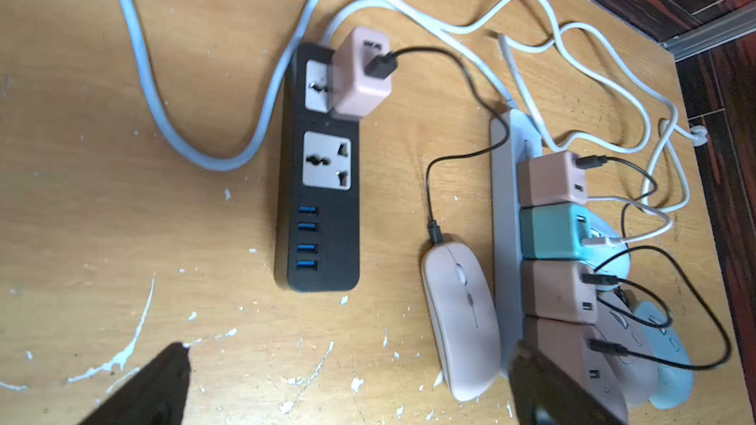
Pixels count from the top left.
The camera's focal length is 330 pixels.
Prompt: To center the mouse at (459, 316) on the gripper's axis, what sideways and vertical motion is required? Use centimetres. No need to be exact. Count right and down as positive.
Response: (9, 12)

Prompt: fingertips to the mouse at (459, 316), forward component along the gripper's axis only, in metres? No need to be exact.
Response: 0.12

